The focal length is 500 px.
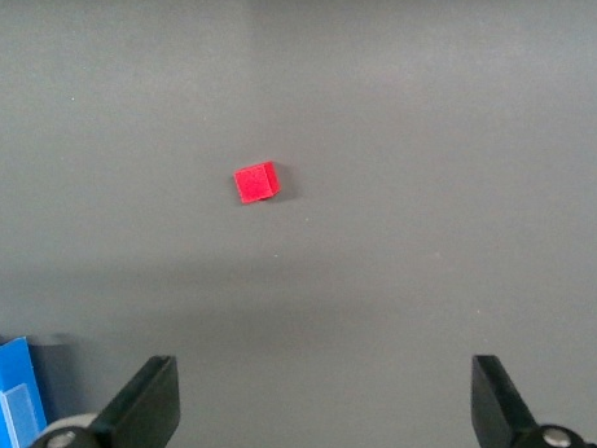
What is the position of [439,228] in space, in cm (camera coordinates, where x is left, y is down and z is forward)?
(-16.4, 0.5, 57.2)

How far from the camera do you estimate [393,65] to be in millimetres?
542

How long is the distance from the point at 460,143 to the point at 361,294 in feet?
0.69

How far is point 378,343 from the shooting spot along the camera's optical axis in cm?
60.8

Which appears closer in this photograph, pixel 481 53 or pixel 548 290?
pixel 481 53

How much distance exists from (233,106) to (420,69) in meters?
0.21

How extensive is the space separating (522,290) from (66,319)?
555mm

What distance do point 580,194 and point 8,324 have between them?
0.71m

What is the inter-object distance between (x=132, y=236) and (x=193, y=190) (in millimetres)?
94

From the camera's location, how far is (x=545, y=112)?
53.0 cm

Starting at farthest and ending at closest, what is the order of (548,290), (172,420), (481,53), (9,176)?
(9,176) > (548,290) > (481,53) > (172,420)

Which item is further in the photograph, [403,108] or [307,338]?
[307,338]

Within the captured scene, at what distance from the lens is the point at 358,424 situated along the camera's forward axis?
2.076 ft

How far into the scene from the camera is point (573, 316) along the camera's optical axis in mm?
573

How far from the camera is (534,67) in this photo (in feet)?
1.72

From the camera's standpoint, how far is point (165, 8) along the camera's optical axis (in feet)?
1.84

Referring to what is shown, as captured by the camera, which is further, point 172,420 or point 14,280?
point 14,280

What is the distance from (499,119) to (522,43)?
8.7 cm

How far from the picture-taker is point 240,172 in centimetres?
56.1

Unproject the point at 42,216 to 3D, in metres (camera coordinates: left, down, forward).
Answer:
(0.305, -0.010, 0.629)

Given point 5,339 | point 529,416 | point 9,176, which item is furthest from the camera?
point 5,339

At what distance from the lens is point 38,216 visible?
2.066ft

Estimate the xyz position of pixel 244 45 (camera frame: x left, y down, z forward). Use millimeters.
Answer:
(60, -199, 558)
